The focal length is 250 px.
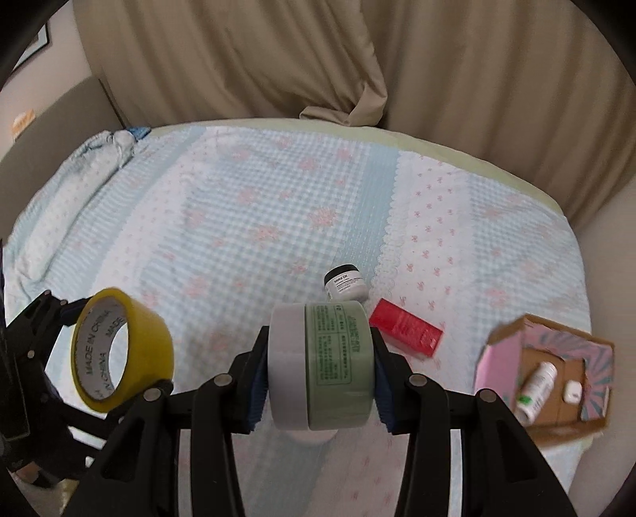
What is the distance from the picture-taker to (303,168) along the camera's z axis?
49.3cm

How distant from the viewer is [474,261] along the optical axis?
1.226ft

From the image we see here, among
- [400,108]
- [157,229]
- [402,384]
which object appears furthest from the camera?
[400,108]

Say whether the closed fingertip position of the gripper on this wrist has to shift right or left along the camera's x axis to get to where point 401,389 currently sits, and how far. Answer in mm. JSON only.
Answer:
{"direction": "right", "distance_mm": 27}

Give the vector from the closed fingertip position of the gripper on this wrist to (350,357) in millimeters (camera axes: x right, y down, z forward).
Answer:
(11, -1, -37)

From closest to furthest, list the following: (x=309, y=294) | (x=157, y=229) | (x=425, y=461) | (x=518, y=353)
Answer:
(x=425, y=461), (x=518, y=353), (x=309, y=294), (x=157, y=229)

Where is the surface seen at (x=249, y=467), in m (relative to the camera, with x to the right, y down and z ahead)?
(-0.091, 0.263, 0.231)

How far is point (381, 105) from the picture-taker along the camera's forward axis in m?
0.524

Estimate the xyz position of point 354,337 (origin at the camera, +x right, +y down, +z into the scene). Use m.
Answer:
(0.015, 0.029, 0.099)

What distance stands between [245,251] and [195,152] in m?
0.390

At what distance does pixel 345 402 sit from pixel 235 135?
0.683 meters

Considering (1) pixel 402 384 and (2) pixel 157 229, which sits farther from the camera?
(2) pixel 157 229

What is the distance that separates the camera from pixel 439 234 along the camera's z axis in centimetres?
40.2

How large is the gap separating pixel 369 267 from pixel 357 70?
50.1 cm

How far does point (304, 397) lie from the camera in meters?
0.087

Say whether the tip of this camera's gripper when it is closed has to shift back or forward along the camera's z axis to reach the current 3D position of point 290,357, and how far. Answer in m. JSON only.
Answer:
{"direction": "back", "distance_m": 0.039}

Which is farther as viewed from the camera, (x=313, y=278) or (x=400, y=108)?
(x=400, y=108)

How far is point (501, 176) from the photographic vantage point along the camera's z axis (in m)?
0.490

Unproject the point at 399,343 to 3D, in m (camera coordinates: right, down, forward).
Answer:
(0.106, 0.101, 0.301)

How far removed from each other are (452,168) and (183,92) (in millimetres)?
919

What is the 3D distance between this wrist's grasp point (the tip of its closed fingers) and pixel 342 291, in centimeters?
21.0

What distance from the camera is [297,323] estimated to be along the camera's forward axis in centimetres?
10.4

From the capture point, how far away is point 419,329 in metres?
0.293

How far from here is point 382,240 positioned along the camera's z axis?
1.316ft

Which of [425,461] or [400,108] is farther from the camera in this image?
[400,108]

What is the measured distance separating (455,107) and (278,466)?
33.88 inches

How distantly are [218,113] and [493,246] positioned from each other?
891 mm
